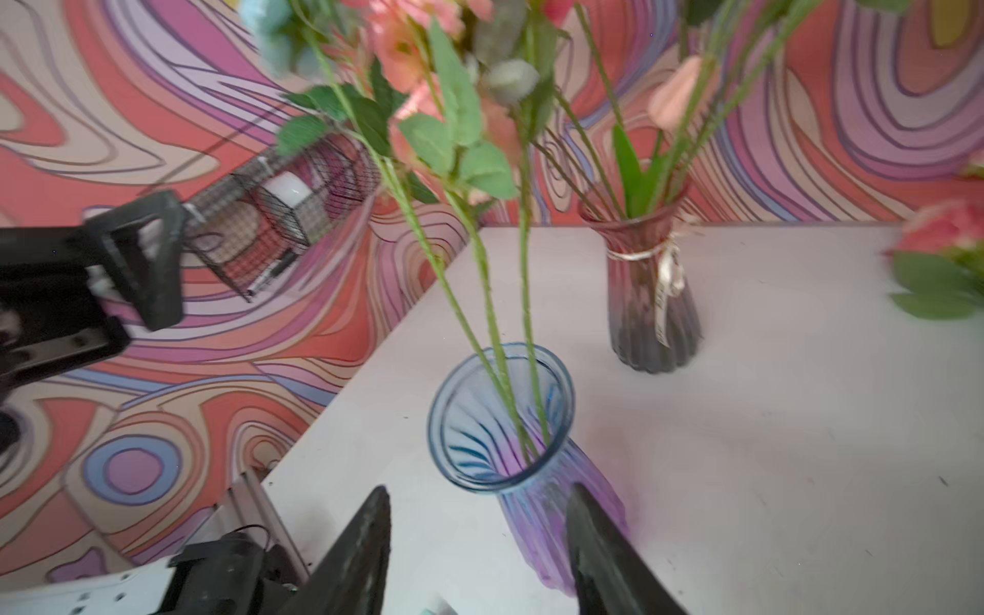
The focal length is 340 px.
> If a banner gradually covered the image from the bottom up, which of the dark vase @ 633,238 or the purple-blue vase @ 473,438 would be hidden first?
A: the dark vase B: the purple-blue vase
B
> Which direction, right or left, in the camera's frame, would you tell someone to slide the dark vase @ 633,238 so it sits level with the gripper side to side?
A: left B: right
A
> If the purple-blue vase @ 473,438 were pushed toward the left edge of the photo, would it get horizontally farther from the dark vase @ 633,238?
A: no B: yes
B
